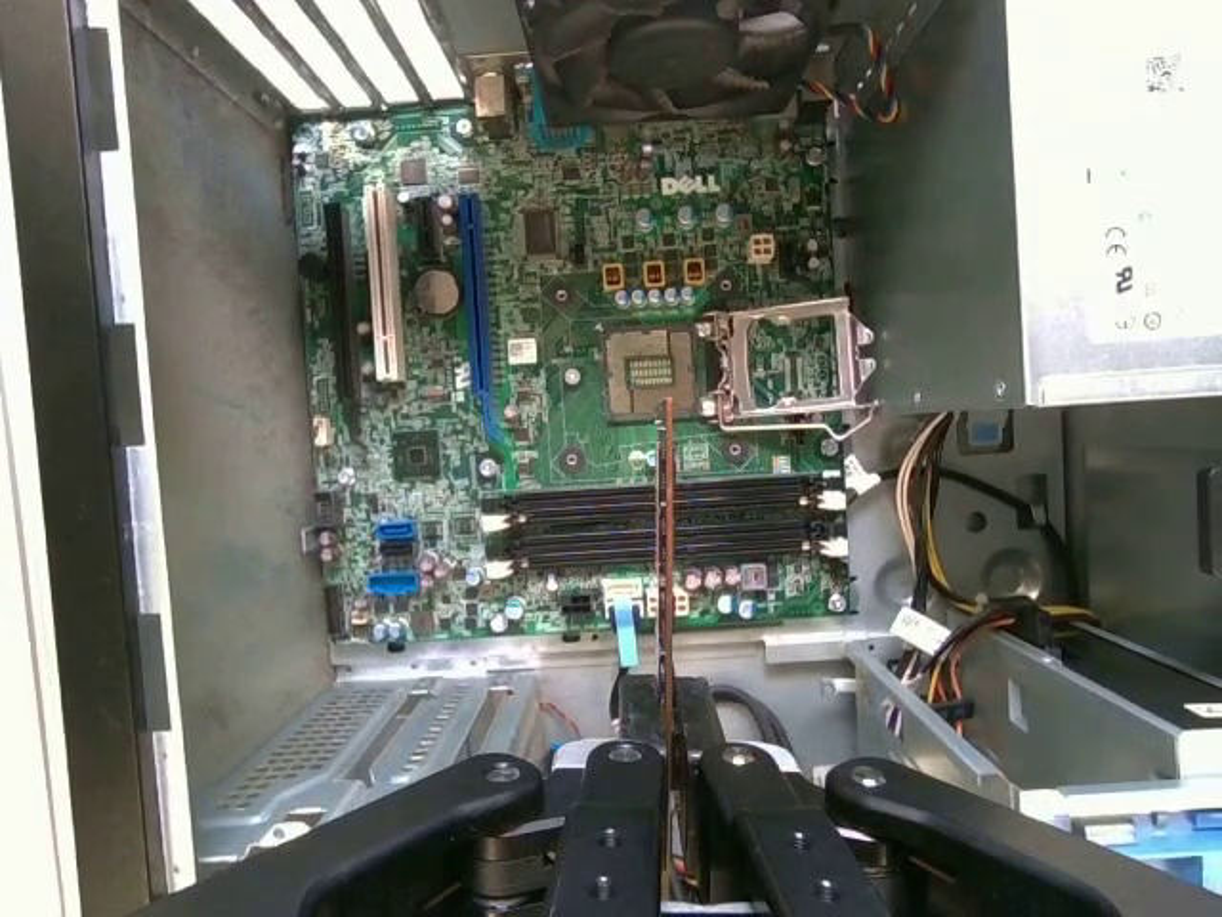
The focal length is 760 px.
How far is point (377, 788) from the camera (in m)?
0.247
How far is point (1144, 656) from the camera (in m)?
0.270
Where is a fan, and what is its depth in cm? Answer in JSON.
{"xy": [617, 62], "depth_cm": 24.6}
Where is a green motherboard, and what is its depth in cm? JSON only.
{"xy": [485, 449], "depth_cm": 35.0}
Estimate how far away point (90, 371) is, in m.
0.194
